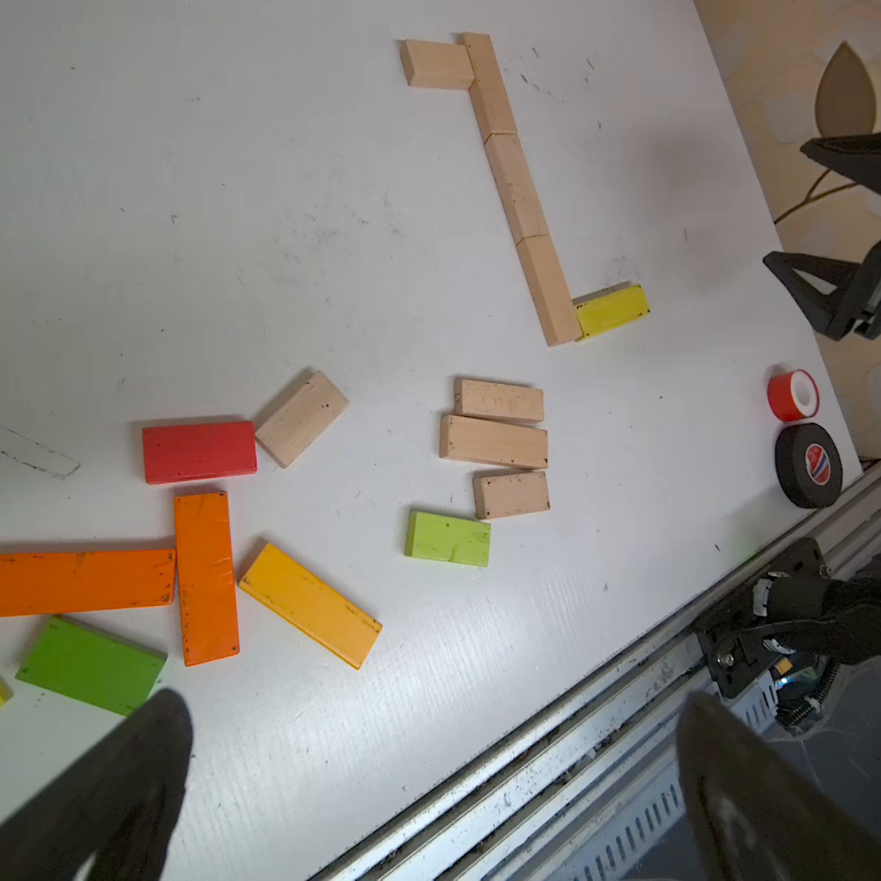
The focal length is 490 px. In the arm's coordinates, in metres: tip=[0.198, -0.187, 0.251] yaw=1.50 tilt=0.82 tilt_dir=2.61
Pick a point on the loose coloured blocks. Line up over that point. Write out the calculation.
Loose coloured blocks: pixel (206, 575)
Spot straight below the gripper: (269, 617)
Gap right in the picture ≈ -0.038 m
Gap up in the picture ≈ 0.023 m
Picture right, in the arm's axes = (cos(yaw), sin(yaw)) = (cos(1.50), sin(1.50)) = (0.071, 0.997)
Picture up, in the arm's axes = (-sin(yaw), cos(yaw)) = (-0.997, 0.071)
Move = gap right * picture right + gap up * picture up = -0.038 * (0.071, 0.997) + 0.023 * (-0.997, 0.071) = (-0.026, -0.036) m
Goal = tip + move = (0.198, -0.187) + (-0.026, -0.036) = (0.172, -0.223) m
Distance to move = sqrt((-0.026)^2 + (-0.036)^2) = 0.044 m
Lined up already (within 0.02 m)? 0.044 >= 0.02, so no
